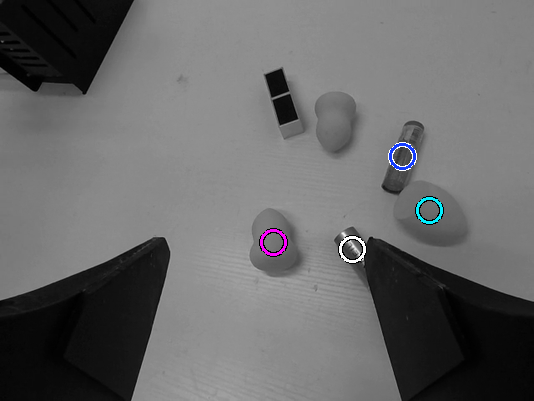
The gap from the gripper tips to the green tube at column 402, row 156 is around 18.8 centimeters.
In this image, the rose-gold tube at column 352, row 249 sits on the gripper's right.
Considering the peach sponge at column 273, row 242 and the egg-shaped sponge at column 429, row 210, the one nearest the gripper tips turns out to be the peach sponge.
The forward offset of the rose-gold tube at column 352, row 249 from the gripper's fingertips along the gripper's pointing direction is 6.1 centimeters.
